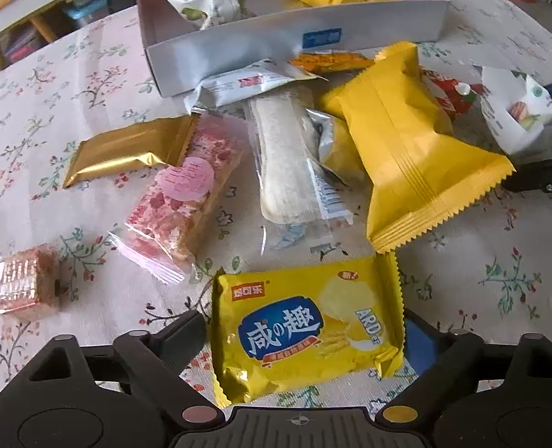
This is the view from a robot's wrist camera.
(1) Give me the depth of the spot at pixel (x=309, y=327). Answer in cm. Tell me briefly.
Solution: About 13.0 cm.
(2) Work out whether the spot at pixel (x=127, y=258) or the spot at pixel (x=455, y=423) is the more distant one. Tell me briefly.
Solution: Probably the spot at pixel (x=127, y=258).
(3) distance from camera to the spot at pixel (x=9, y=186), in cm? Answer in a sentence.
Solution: The spot at pixel (x=9, y=186) sits about 20.5 cm away.
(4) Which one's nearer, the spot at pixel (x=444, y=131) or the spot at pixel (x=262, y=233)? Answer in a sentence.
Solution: I'd say the spot at pixel (x=444, y=131).
